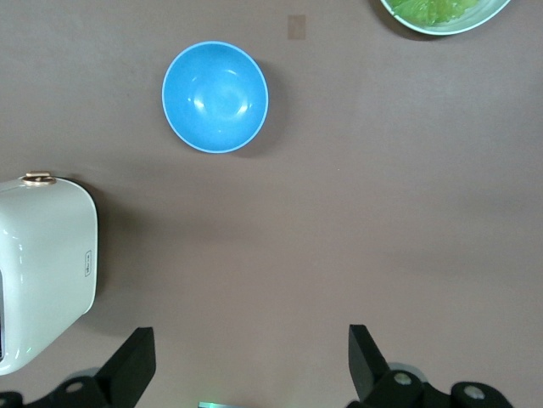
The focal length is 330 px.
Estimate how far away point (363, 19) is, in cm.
43.2
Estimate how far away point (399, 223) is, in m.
0.503
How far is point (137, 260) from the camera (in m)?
0.534
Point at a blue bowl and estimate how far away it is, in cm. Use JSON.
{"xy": [214, 87], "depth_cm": 45.2}
